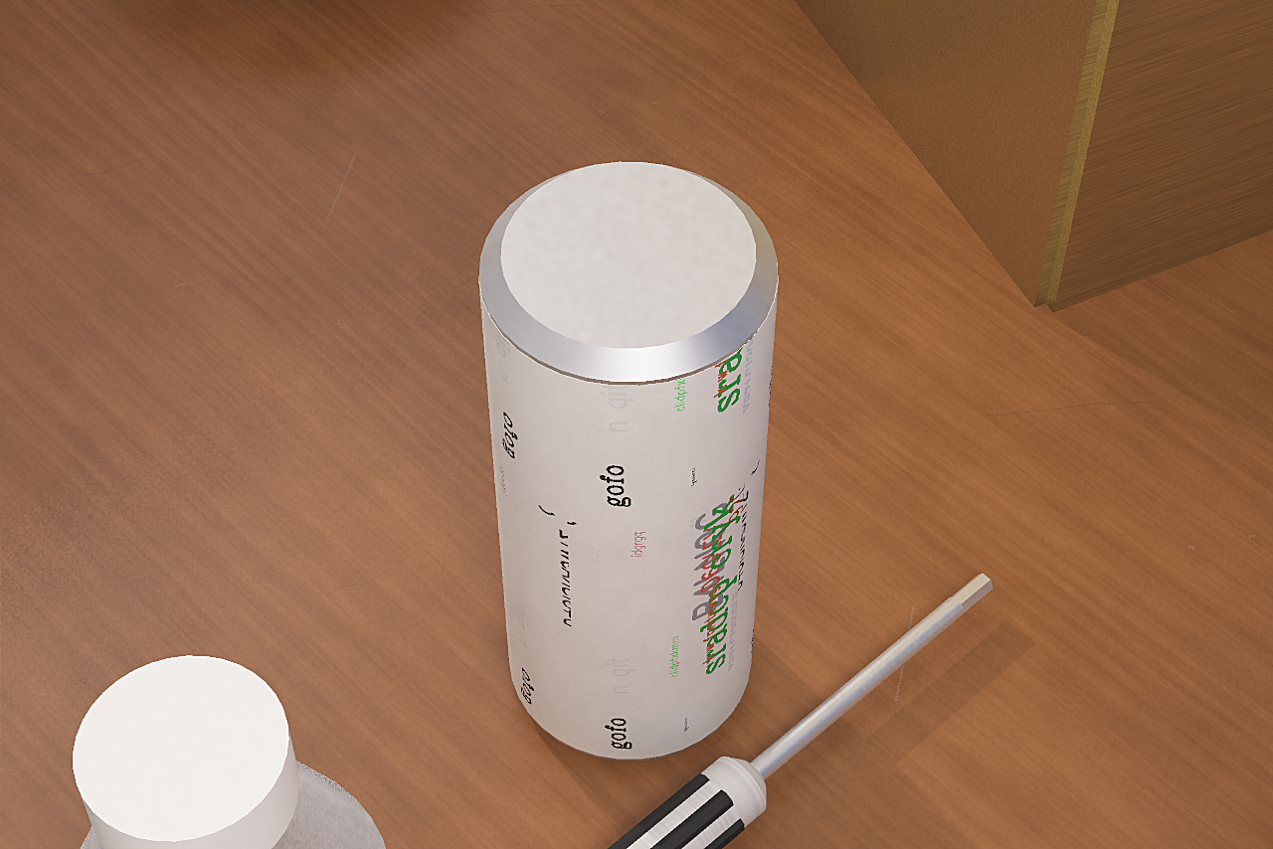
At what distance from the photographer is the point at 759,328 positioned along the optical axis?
1.311 ft

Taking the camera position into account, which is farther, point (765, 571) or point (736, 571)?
point (765, 571)

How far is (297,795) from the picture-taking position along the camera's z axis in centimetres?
33.1

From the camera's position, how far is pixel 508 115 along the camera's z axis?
24.35 inches

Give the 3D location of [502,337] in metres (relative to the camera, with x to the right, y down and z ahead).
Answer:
(-0.023, -0.015, 0.399)

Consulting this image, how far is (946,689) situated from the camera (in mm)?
505

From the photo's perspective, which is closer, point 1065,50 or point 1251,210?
point 1065,50

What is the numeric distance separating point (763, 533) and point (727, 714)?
5.4cm

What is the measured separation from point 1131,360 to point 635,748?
16.8 centimetres

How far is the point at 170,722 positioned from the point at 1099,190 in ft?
0.978

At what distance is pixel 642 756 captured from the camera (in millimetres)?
487

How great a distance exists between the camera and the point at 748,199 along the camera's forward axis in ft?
1.965

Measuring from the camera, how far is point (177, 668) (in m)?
0.329

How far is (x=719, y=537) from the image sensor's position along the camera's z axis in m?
0.436

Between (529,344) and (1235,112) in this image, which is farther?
(1235,112)

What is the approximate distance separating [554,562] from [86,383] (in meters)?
0.173

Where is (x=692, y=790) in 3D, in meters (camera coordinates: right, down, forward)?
(0.012, 0.075, 0.472)
